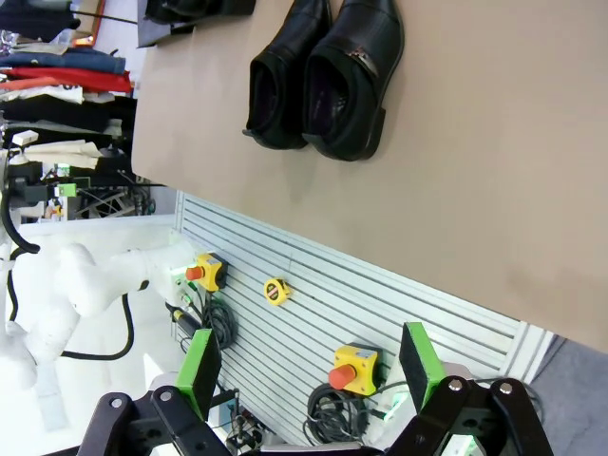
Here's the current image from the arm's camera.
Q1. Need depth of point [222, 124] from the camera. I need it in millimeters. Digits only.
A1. 649

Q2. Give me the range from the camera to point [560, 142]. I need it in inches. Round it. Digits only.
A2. 11

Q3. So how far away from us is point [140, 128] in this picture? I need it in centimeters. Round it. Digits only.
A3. 92

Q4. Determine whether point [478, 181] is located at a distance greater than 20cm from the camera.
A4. yes

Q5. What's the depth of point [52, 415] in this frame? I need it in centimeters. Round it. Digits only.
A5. 158

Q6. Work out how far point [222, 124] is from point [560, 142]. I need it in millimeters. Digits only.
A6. 578

